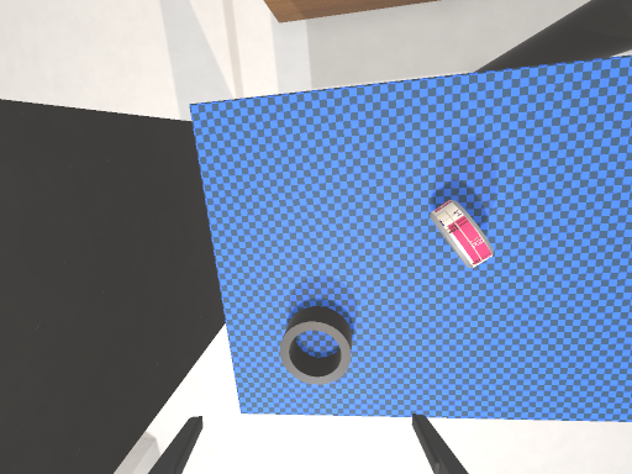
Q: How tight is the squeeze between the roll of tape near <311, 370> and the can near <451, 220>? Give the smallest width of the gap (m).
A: 0.19 m
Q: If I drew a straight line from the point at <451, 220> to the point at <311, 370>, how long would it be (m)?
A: 0.30 m
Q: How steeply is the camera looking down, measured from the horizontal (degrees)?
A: 73°
